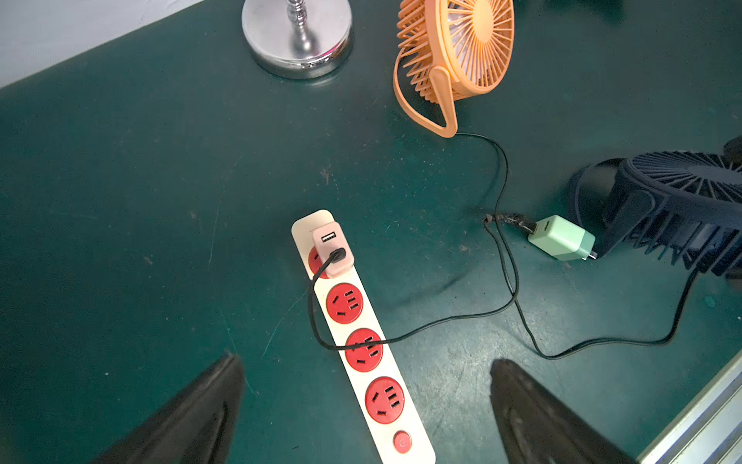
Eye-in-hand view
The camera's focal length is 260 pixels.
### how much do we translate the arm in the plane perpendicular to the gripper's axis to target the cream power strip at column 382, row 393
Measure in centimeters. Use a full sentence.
The in-plane displacement between the gripper axis and the cream power strip at column 382, row 393 amounts to 1.4 cm to the right and 14.6 cm down.

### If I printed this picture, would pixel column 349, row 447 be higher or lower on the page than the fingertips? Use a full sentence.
In the picture, pixel column 349, row 447 appears lower than the fingertips.

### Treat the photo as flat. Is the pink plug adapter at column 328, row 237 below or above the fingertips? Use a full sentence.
The pink plug adapter at column 328, row 237 appears above the fingertips in the photo.

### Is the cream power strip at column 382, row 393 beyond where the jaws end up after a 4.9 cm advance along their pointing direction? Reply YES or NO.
YES.

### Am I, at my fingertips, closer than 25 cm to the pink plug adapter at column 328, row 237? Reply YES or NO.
YES.

